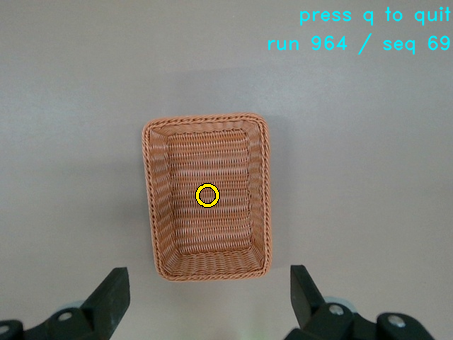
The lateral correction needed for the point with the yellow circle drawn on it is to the left.
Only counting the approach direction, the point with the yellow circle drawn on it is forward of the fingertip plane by 43.2 cm.
